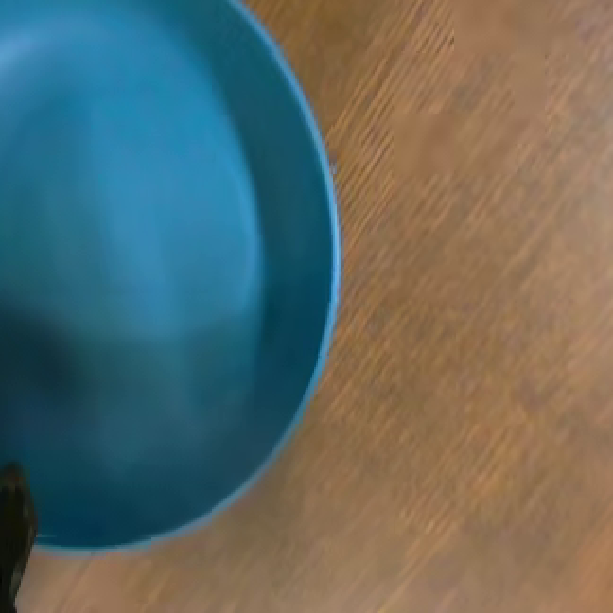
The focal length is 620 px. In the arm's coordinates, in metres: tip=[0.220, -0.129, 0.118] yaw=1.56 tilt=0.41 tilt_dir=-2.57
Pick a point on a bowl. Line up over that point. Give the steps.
Bowl: at (61, 209)
Going straight down, the gripper lands at: (411, 338)
Offset right in the image ≈ -0.134 m
Offset up in the image ≈ 0.045 m
Image right, in the arm's axes = (cos(yaw), sin(yaw)) = (cos(1.56), sin(1.56)) = (0.011, 1.000)
Image up, in the arm's axes = (-sin(yaw), cos(yaw)) = (-1.000, 0.011)
Move = offset right × image right + offset up × image up = -0.134 × (0.011, 1.000) + 0.045 × (-1.000, 0.011) = (-0.046, -0.134) m
Target = tip + move = (0.220, -0.129) + (-0.046, -0.134) = (0.174, -0.263) m
Length of the move = √((-0.046)² + (-0.134)²) = 0.142 m
Already lined up (within 0.02 m)? 0.142 ≥ 0.02, so no
